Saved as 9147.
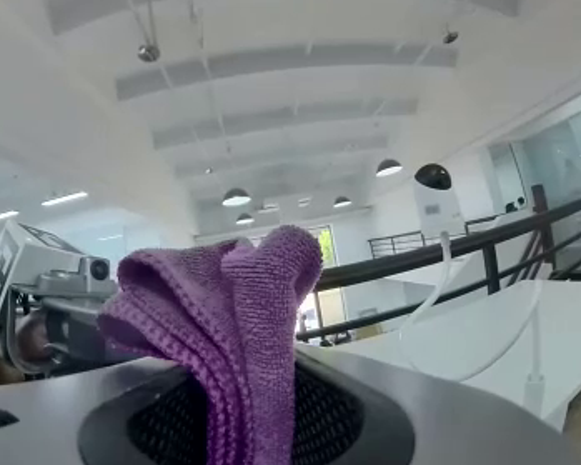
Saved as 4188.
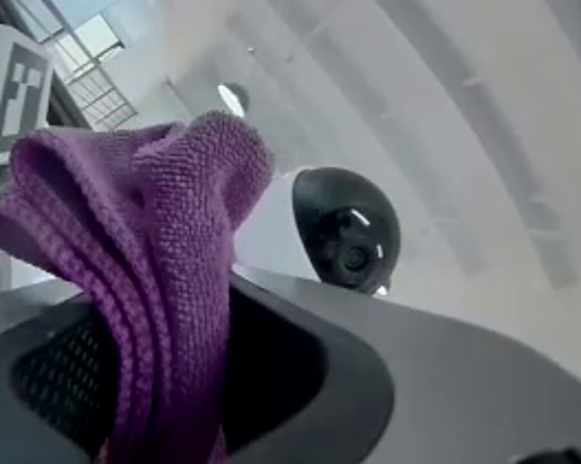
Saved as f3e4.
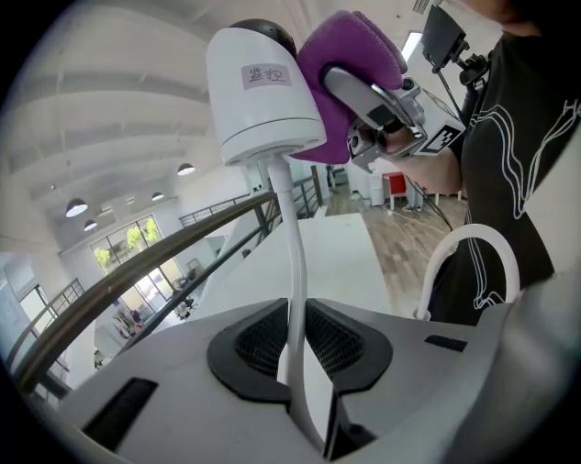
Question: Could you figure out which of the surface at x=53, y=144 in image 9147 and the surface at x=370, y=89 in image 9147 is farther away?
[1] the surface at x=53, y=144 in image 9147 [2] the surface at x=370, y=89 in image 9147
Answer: [2]

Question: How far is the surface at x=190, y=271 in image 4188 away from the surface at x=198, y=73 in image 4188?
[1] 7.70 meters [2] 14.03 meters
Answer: [1]

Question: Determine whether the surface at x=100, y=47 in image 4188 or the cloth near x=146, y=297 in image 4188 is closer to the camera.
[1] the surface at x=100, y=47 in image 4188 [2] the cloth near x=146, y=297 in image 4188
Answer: [2]

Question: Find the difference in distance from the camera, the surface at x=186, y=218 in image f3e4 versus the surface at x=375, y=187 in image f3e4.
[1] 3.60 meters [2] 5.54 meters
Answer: [1]

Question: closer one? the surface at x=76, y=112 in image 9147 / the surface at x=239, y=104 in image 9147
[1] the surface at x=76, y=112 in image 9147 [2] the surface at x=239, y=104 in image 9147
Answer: [1]

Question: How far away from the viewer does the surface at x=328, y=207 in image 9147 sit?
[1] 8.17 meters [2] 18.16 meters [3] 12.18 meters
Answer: [1]

